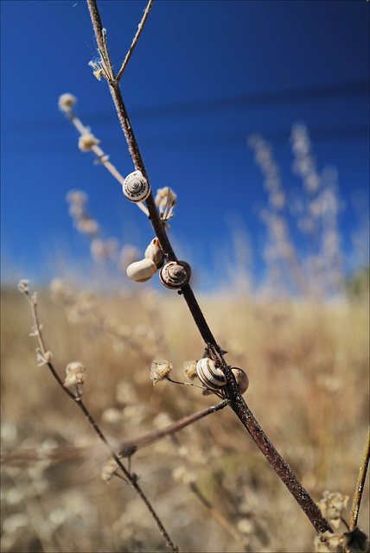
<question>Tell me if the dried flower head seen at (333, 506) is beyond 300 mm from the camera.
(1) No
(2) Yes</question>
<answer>(1) No</answer>
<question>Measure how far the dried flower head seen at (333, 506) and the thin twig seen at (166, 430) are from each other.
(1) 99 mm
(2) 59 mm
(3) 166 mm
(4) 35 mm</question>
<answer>(1) 99 mm</answer>
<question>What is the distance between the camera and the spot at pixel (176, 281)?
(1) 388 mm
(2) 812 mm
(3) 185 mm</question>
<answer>(3) 185 mm</answer>
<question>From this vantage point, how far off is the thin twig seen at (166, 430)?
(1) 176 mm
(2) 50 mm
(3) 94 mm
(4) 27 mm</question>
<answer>(1) 176 mm</answer>
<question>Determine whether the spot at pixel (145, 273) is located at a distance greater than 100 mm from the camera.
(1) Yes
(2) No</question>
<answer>(1) Yes</answer>
